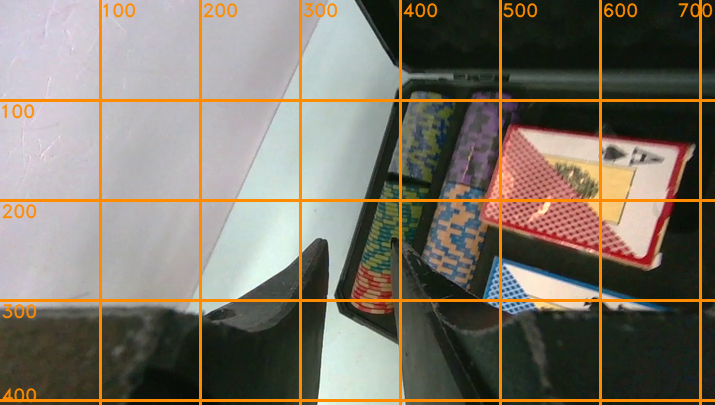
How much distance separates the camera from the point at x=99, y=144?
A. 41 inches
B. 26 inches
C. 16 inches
C. 16 inches
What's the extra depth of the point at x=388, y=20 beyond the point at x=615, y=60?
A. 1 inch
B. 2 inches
B. 2 inches
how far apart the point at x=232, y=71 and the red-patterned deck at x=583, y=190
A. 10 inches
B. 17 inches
B. 17 inches
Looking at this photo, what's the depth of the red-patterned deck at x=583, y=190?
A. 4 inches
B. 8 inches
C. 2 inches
B. 8 inches
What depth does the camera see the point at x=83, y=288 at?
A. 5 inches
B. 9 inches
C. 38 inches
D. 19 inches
D. 19 inches
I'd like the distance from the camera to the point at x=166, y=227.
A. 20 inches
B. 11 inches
A. 20 inches
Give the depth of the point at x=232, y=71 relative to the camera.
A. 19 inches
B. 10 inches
A. 19 inches
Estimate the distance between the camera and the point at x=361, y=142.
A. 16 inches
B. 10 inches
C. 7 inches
A. 16 inches
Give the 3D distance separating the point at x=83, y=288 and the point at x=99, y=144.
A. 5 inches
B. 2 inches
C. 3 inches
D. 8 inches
D. 8 inches
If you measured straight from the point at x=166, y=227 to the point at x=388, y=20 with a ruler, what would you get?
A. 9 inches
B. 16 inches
B. 16 inches
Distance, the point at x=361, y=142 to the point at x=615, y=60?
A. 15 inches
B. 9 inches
B. 9 inches
